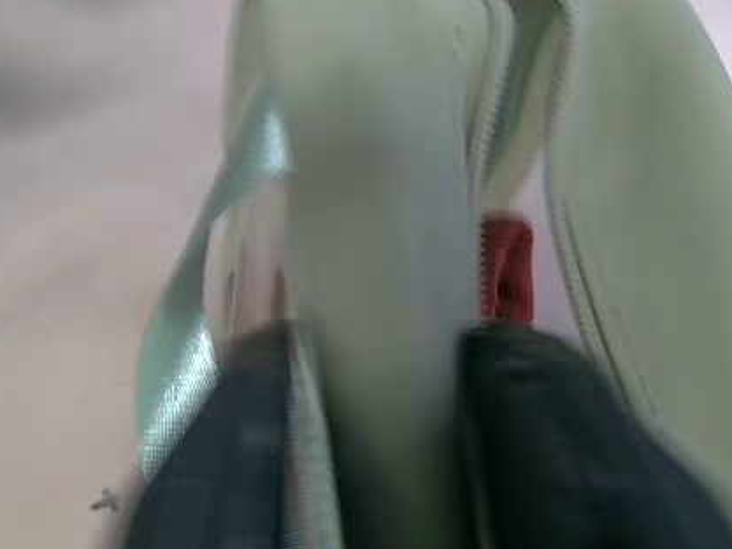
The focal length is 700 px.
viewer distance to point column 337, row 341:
3 inches
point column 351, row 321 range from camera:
3 inches
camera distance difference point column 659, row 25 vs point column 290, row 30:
1 inch
